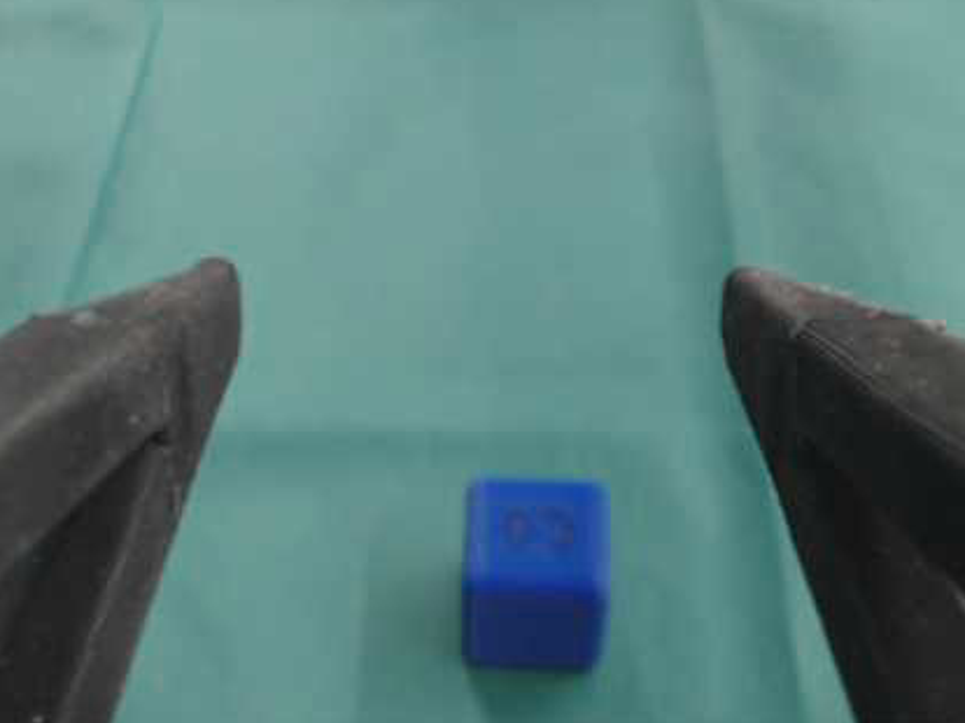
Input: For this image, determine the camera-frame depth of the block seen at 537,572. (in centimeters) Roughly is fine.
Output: 40
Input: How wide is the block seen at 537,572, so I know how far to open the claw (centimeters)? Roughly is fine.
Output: 4
